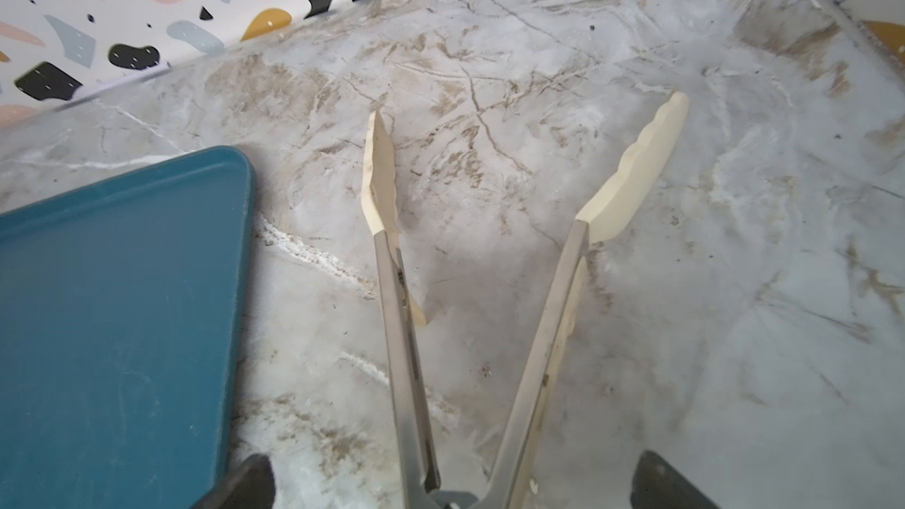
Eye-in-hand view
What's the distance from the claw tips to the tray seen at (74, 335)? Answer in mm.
Estimated at 268 mm.

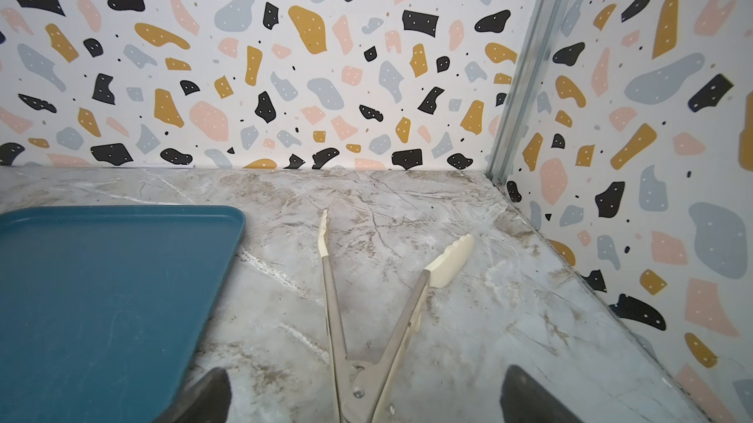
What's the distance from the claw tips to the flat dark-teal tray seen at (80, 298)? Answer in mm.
Estimated at 278 mm.

